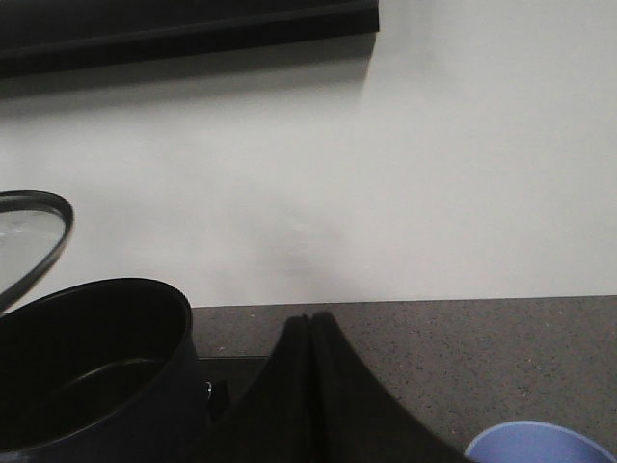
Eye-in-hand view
Q: How far away does pixel [475, 123] sit from the point where this was shot?
A: Around 17.9 inches
Q: What is the distance between the camera and pixel [442, 250]?
A: Around 20.5 inches
Q: Give me the depth of pixel [187, 356].
A: Around 12.1 inches
Q: Compared with pixel [398, 415], is pixel [276, 87] farther from the camera?
A: Yes
Q: distance from pixel [276, 87] to pixel [500, 132]?
A: Around 8.7 inches
Q: How long would a straight line from pixel [398, 415] to pixel [475, 123] be?
A: Around 16.9 inches
